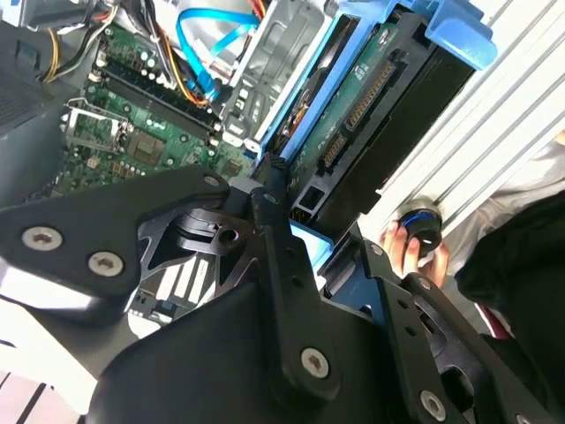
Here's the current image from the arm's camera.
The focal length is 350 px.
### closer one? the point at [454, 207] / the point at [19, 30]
The point at [19, 30]

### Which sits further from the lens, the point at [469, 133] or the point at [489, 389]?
The point at [469, 133]

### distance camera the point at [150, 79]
15.5 inches

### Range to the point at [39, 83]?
15.4 inches

